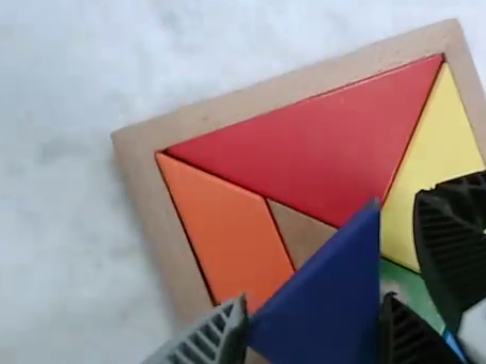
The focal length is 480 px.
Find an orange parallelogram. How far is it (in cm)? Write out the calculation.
Pixel: (224, 230)
Edges: (189, 240), (268, 208)
Span in pixels = sqrt((268 - 189)^2 + (240 - 208)^2) = 85 px
Real span: about 2.7 cm
Depth = focal length * real span / span in pixels = 480 * 2.7 / 85 = 15.2 cm
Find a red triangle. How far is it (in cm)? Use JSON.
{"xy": [323, 154], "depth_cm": 15.6}
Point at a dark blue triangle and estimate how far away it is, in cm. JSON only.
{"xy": [323, 325], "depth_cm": 11.9}
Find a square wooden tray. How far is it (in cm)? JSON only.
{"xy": [269, 95], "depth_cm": 15.5}
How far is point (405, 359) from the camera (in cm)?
10.0
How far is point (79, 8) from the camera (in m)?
0.152
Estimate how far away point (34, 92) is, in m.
0.149
